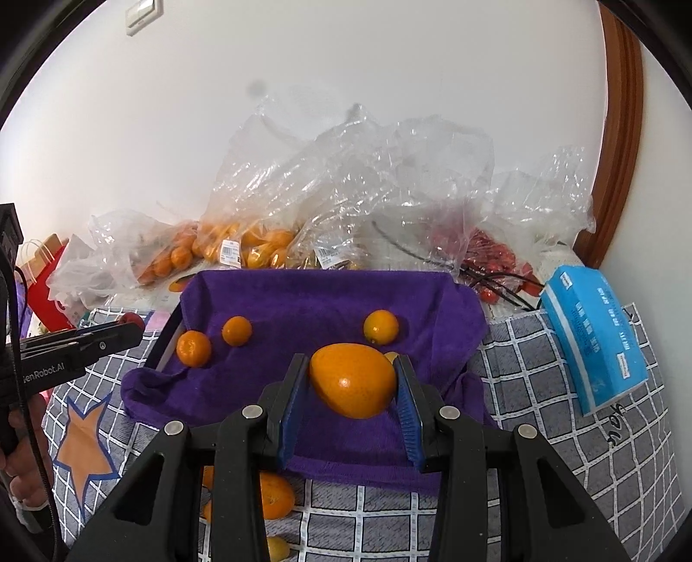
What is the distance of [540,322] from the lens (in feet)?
0.787

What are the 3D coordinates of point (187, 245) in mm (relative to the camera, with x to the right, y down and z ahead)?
(-290, -86, 403)

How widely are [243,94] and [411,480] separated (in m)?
0.490

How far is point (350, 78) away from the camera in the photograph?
0.275 meters

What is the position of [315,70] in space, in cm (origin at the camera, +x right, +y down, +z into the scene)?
(-4.9, -30.6, 26.7)

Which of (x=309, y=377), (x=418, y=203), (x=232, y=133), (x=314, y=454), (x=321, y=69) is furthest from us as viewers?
(x=232, y=133)

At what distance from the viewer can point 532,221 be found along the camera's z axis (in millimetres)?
300

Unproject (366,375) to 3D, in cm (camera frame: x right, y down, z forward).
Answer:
(0.6, 3.1, 9.8)

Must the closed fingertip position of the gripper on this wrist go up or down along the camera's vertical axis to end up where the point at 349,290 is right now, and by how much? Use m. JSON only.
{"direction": "up", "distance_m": 0.041}

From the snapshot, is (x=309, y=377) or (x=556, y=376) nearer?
(x=309, y=377)

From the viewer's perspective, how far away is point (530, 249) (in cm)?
31.8

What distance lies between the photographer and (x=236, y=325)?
0.262 m

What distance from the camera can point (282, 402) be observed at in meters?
0.079

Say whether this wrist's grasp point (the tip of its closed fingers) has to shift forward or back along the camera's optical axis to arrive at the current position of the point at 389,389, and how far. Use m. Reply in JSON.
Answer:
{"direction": "back", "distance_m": 0.030}

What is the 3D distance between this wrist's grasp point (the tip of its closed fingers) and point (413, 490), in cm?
12.3

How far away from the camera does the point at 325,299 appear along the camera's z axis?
1.005 ft

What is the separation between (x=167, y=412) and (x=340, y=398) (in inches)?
9.21

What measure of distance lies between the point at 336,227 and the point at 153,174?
40.4 centimetres

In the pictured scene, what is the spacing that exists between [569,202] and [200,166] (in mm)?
574

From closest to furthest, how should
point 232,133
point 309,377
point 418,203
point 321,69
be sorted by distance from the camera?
point 309,377 < point 418,203 < point 321,69 < point 232,133

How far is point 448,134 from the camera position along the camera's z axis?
0.556 ft

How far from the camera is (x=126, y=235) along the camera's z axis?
0.288 metres

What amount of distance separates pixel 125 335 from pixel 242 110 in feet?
1.150

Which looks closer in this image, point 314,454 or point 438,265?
point 314,454

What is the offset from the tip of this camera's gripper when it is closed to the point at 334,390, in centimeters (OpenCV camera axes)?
(-0.8, 0.0, -3.2)

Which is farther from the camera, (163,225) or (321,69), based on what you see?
(163,225)

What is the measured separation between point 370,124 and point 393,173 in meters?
0.133
